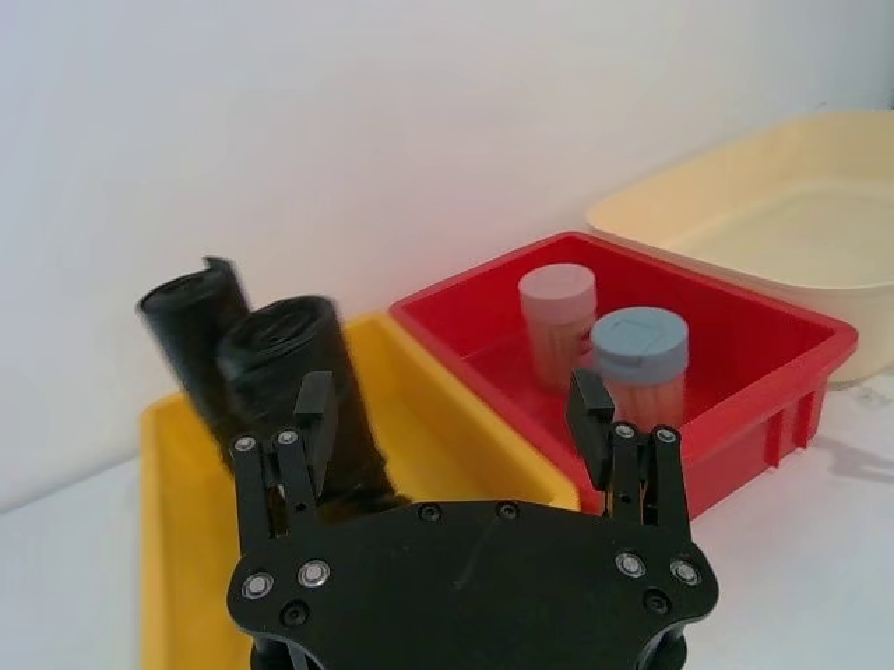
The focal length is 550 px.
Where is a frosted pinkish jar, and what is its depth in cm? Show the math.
Location: (556, 321)
Edges: (555, 264), (565, 390)
Span in the image = √((565 − 555)² + (390 − 264)²) = 126 px
Actual span ≈ 8.9 cm
Depth = focal length × actual span ÷ span in the image = 550 × 8.9 ÷ 126 = 38.8 cm
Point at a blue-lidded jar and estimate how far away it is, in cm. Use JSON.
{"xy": [640, 359], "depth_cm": 28.3}
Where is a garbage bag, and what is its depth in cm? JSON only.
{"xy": [278, 342], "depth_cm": 20.5}
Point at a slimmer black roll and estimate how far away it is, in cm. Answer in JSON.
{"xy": [189, 327], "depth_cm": 25.8}
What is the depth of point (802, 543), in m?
0.265
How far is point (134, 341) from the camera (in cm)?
42.3
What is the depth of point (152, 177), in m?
0.385
